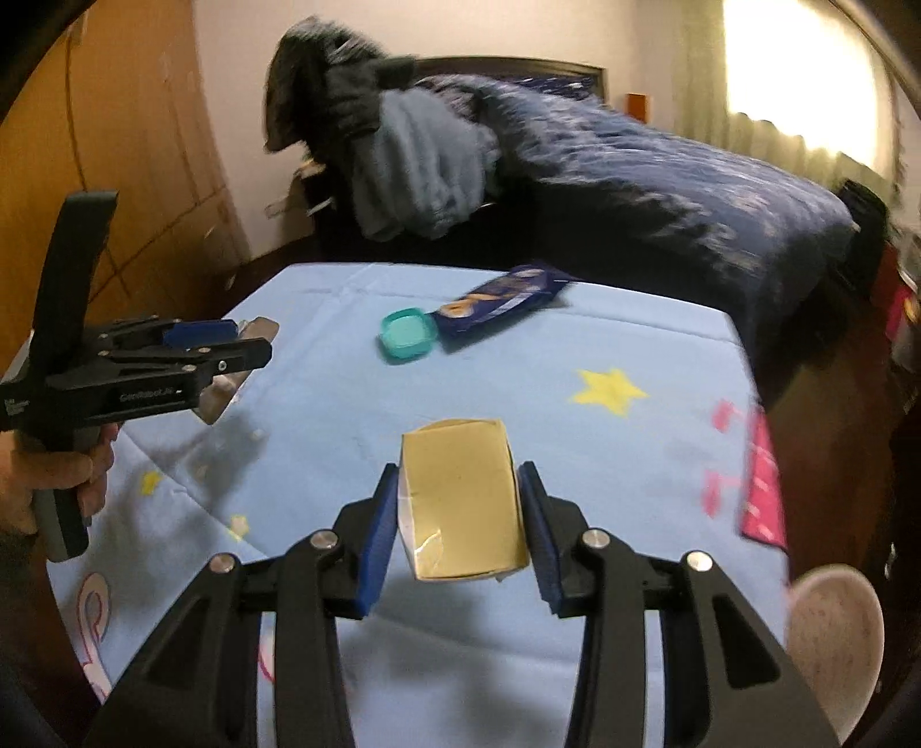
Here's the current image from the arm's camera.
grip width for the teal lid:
4.8 centimeters
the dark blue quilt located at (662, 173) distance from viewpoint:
49.2 centimeters
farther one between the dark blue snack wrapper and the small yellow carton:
the dark blue snack wrapper
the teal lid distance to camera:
28.5 centimeters
